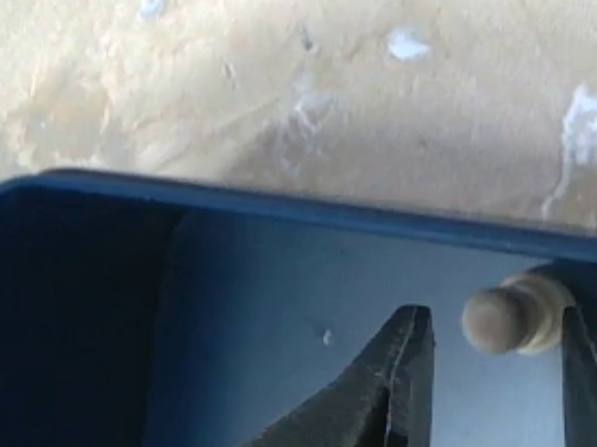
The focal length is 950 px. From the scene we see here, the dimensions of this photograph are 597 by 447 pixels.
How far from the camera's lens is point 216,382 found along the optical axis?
0.220m

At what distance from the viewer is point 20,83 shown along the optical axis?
0.864ft

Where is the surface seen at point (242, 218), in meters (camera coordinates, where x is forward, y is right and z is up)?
(0.219, -0.012, 0.001)

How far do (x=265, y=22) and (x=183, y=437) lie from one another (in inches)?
3.77

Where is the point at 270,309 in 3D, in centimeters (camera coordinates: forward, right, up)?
(21.4, -0.5, -1.9)

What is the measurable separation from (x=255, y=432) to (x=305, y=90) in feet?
0.253

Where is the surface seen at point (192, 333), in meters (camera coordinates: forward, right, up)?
(0.222, -0.023, -0.025)

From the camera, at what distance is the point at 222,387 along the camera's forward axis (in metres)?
0.220

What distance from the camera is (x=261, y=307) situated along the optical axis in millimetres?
215

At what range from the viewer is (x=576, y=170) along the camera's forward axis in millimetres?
179

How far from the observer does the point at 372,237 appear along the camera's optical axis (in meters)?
0.201

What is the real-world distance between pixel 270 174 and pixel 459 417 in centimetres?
7.0

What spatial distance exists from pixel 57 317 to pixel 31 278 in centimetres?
1.1

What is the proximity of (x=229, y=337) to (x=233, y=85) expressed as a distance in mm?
58

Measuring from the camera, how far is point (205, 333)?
221mm

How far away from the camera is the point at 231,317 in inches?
8.61

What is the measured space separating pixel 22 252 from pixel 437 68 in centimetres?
8.7

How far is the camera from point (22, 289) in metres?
0.186
